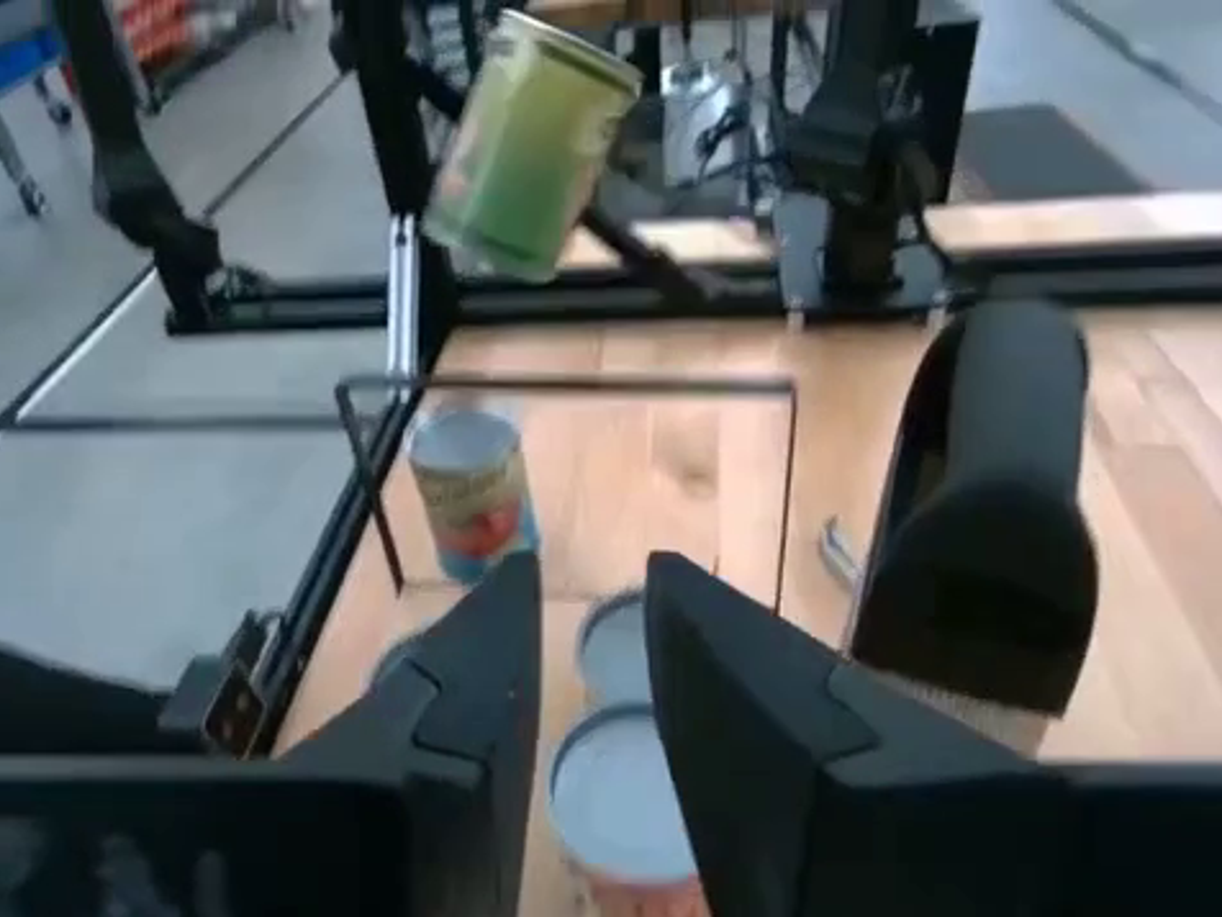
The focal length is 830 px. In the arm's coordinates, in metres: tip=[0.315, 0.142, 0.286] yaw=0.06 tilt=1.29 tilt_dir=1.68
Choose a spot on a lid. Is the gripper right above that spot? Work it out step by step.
Lid: pixel (612, 800)
Going straight down, the gripper lands: below the picture
Gap right in the picture ~ -0.011 m
Gap up in the picture ~ 0.073 m
Picture right, in the arm's axes = (cos(yaw), sin(yaw)) = (cos(0.06), sin(0.06)) = (0.998, 0.060)
Picture up, in the arm's axes = (-sin(yaw), cos(yaw)) = (-0.060, 0.998)
Move = gap right * picture right + gap up * picture up = -0.011 * (0.998, 0.060) + 0.073 * (-0.060, 0.998) = (-0.015, 0.072) m
Target = tip + move = (0.315, 0.142) + (-0.015, 0.072) = (0.300, 0.214) m
Length of the move = sqrt((-0.015)**2 + 0.072**2) = 0.074 m
Lined up (within 0.02 m)? 0.074 >= 0.02, so no
